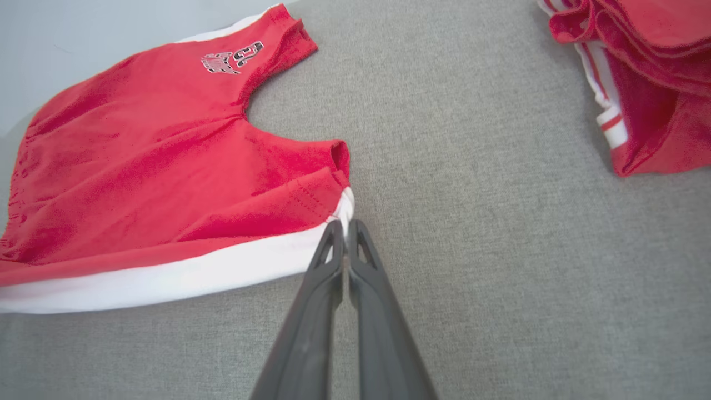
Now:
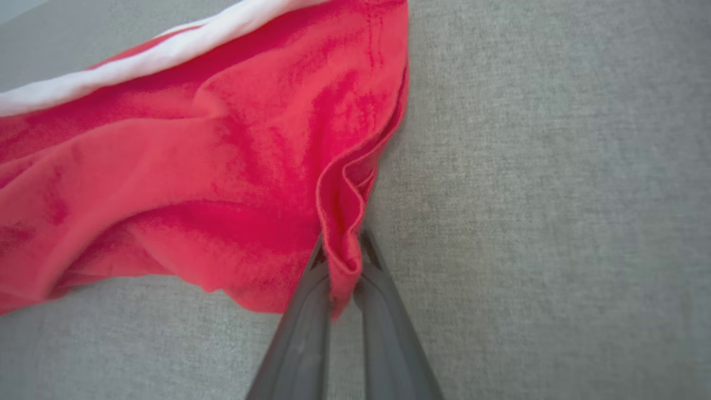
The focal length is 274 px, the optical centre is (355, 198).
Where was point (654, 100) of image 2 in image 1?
[454, 79]
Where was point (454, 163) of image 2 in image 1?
[357, 124]
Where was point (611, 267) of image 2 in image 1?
[435, 155]
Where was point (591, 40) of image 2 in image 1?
[424, 59]
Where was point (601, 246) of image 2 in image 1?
[430, 147]
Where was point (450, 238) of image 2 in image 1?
[356, 158]
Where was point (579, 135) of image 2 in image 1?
[417, 101]
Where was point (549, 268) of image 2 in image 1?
[405, 161]
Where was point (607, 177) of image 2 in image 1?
[431, 117]
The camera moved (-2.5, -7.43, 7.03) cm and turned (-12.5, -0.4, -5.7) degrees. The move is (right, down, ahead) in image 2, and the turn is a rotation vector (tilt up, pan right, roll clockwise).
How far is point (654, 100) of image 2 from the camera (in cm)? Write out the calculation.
Match in image 1: (454, 79)
Lens distortion: too large to triangulate
Depth ≈ 8.6 cm
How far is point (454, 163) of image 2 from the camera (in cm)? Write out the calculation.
Match in image 1: (357, 124)
Lens distortion: small
Without the rotation = (357, 124) rotated by (12.5, 0.4, 5.7) degrees = (370, 56)
Parallax in y = 56 - 163 = -107 px
Pixels from centre = 56 - 198 = -142 px
Depth = (focal length · move down - pixels from centre · move ahead) / parallax = (274 · (-7.43) - (-142) · 7.03) / (-107) = (-2035.82 - (-998.26)) / (-107) = -1037.56 / (-107) = 9.7 cm
